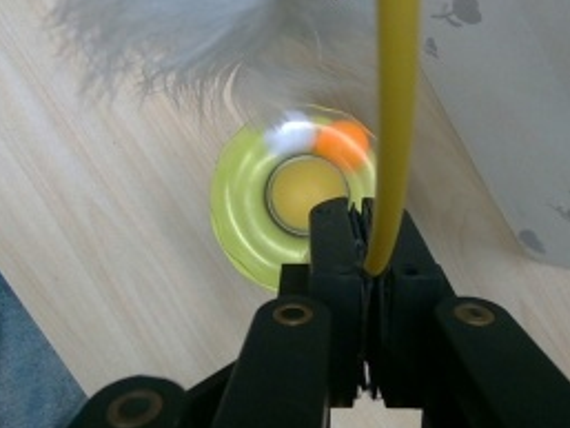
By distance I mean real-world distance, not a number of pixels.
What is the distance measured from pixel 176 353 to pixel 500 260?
0.211 metres

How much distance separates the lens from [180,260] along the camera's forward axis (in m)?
0.293

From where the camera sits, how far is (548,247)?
267 mm

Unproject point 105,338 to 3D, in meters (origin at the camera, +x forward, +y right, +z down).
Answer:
(0.293, -0.106, 0.074)

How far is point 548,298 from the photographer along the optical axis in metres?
0.305

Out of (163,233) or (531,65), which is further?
(163,233)

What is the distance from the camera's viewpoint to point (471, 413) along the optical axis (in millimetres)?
58

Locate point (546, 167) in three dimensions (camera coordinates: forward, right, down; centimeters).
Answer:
(22.0, 12.4, -2.2)

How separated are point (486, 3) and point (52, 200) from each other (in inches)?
9.90

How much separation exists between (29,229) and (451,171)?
0.837 feet

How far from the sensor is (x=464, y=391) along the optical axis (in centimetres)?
6.1

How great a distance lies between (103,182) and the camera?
288mm

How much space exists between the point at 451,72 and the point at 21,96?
24.3 centimetres

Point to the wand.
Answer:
(395, 98)

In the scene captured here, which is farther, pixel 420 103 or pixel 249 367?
pixel 420 103

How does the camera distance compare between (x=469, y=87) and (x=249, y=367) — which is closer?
(x=249, y=367)

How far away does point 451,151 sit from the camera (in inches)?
11.68

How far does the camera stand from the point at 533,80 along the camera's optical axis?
19.5cm
